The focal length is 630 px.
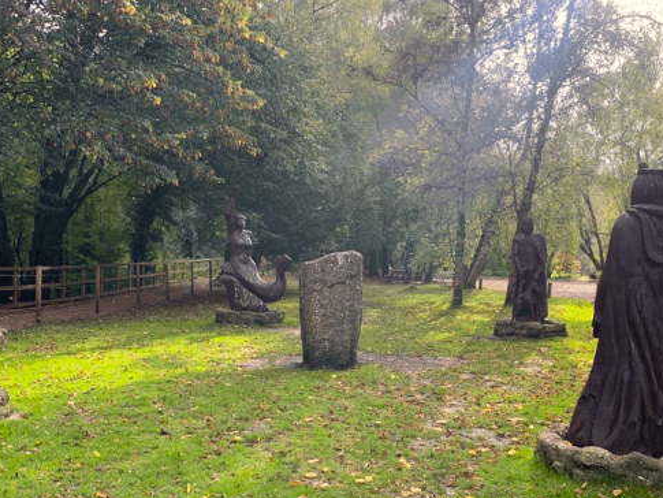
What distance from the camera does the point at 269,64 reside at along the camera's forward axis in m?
22.1

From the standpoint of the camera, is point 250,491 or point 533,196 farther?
point 533,196

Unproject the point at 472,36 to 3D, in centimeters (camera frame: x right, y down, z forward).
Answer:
(490, -739, 2148)

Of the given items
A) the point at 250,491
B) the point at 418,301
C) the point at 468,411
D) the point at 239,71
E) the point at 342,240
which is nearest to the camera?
the point at 250,491

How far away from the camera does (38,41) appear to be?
1443cm

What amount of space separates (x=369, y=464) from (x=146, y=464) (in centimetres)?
213

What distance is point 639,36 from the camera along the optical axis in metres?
19.4

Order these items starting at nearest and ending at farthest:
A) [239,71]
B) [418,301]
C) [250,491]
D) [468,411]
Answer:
[250,491], [468,411], [239,71], [418,301]

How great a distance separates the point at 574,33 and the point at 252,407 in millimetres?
17576

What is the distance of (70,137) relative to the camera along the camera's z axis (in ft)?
49.7

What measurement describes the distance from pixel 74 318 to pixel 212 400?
10877 millimetres

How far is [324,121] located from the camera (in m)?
27.0

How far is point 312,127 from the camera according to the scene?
2356cm

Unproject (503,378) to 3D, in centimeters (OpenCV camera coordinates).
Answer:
(284, 212, 1022)

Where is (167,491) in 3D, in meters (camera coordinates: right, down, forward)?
(-1.39, 2.07, 5.50)

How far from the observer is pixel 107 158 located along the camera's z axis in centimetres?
1577

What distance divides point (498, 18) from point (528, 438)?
1835 cm

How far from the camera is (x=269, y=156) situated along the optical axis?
883 inches

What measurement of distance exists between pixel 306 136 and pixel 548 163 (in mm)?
8681

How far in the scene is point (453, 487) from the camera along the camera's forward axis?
5545 mm

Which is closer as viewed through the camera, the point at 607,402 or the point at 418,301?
the point at 607,402

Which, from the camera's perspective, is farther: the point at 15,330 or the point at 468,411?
the point at 15,330

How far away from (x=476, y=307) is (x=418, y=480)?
690 inches
